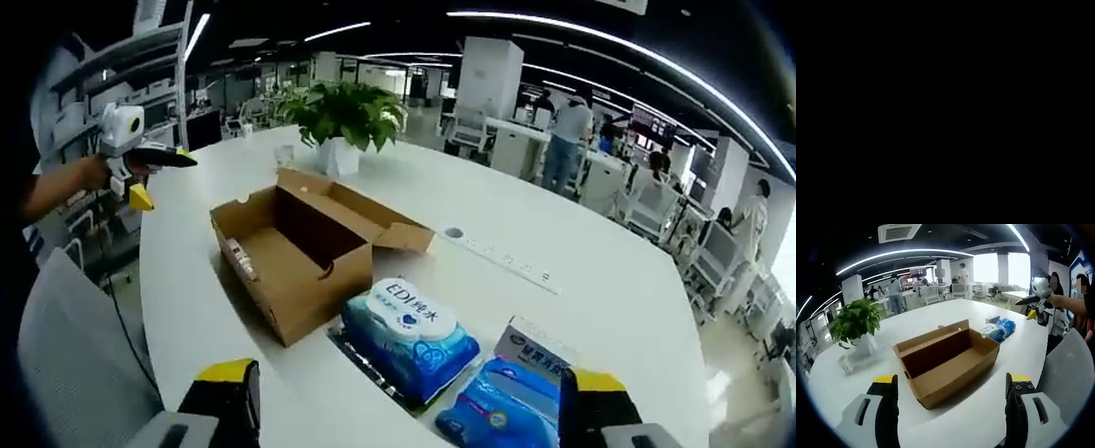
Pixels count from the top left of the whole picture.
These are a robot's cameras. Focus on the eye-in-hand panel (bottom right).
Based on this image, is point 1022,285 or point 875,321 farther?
point 1022,285

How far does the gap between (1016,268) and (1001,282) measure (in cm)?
118.2

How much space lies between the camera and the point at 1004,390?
232 mm

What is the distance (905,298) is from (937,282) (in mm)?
1543

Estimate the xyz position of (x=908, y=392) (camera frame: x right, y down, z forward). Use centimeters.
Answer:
(-13.0, 19.4, 25.3)

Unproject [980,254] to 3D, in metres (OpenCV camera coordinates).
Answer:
(1.793, -4.513, 4.253)

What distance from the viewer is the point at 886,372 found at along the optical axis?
0.318 meters

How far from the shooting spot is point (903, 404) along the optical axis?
21.4cm

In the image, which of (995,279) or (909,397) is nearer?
(909,397)

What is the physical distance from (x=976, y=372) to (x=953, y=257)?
707.0cm

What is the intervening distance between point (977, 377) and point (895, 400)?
0.875 feet

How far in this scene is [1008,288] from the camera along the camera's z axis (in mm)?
3758

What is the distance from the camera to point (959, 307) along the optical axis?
3.170 ft

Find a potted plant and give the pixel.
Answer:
[856, 324]

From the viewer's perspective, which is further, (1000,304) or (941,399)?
(1000,304)

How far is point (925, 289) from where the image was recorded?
2.666 metres

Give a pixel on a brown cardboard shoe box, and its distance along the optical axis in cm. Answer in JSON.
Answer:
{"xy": [948, 359], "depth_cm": 37.7}

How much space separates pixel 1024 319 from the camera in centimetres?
65.2

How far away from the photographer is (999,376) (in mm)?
280
